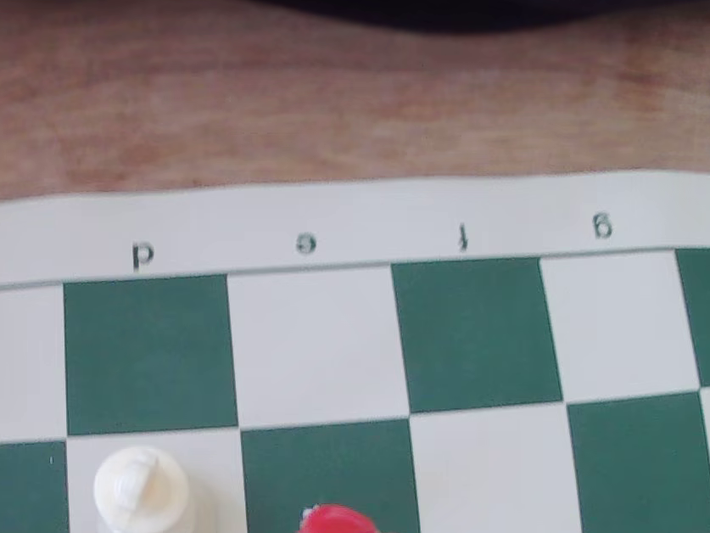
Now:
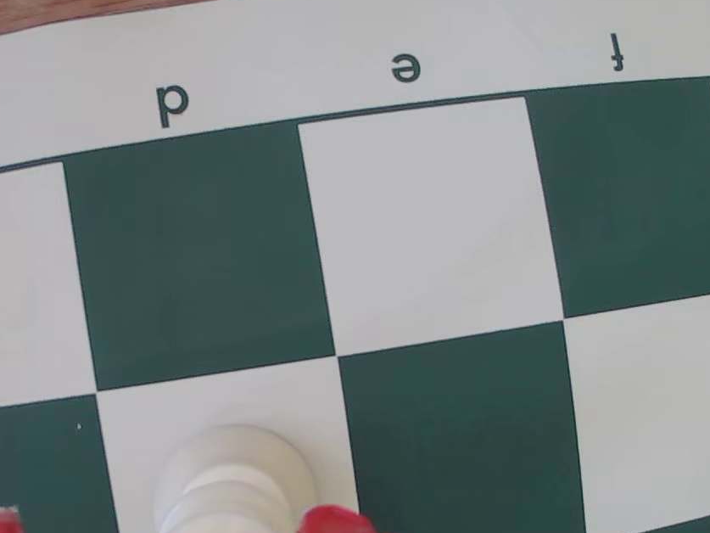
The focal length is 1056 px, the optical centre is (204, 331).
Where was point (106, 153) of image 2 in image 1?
[94, 283]
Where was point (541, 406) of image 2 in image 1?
[390, 477]
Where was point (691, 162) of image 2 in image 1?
[516, 313]
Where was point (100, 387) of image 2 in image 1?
[69, 434]
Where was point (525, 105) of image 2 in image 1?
[390, 271]
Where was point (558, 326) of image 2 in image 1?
[405, 420]
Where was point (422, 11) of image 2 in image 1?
[321, 207]
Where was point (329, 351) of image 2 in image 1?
[235, 425]
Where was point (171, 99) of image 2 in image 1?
[142, 253]
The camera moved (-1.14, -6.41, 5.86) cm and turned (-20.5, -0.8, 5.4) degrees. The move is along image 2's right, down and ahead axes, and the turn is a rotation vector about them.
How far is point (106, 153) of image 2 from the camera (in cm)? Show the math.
Match in image 1: (94, 283)
Lens distortion: small
With the camera's turn undone = (94, 283) rotated by (20.5, 0.8, -5.4) degrees = (77, -107)
Disparity in y = -107 − 153 = -260 px
Pixels from centre = -107 − 331 = -438 px
Depth = (focal length × move down − pixels from centre × move ahead) ÷ disparity = (1056 × (-6.41) − (-438) × 5.86) ÷ (-260) = (-6768.96 − (-2566.68)) ÷ (-260) = -4202.28 ÷ (-260) = 16.2 cm
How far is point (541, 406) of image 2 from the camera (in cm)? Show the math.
Match in image 1: (390, 477)
Lens distortion: too large to triangulate
Depth ≈ 16.0 cm
